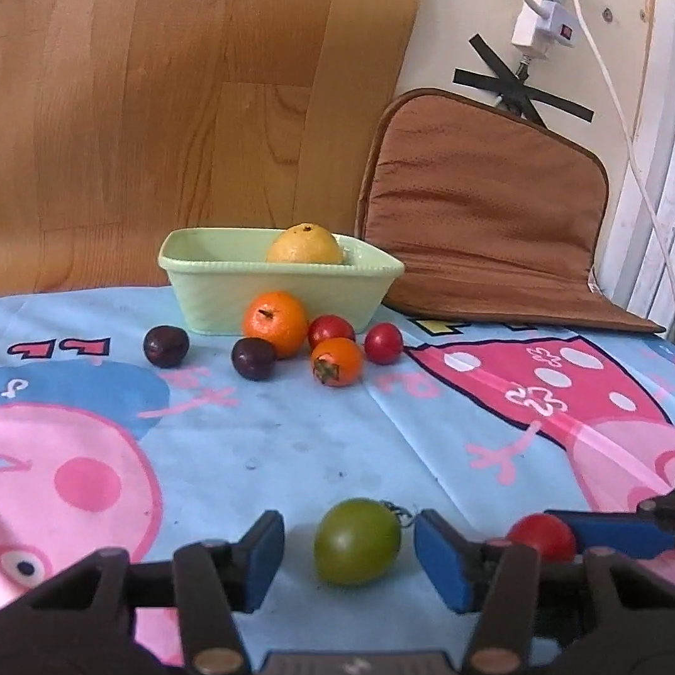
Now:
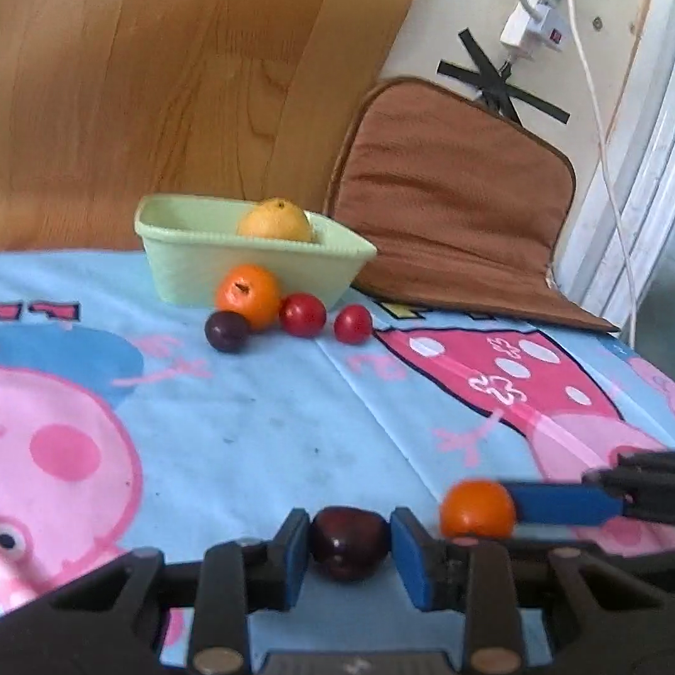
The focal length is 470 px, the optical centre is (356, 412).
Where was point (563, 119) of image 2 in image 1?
[588, 117]
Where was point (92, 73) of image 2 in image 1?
[109, 114]
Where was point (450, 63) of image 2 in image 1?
[465, 71]
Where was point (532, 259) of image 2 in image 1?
[572, 264]
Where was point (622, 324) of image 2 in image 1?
[668, 324]
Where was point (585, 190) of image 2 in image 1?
[618, 188]
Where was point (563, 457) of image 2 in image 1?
[605, 467]
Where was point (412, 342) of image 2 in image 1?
[447, 358]
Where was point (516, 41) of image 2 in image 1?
[528, 42]
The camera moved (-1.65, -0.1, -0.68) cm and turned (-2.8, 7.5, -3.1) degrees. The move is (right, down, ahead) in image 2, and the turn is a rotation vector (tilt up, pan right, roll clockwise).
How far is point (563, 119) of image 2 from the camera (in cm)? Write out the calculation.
Same point in image 1: (588, 117)
Lens distortion: too large to triangulate
Depth by eye ≈ 51.3 cm
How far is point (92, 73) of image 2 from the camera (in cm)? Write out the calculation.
Same point in image 1: (109, 114)
Lens distortion: too large to triangulate
Depth by eye ≈ 28.1 cm
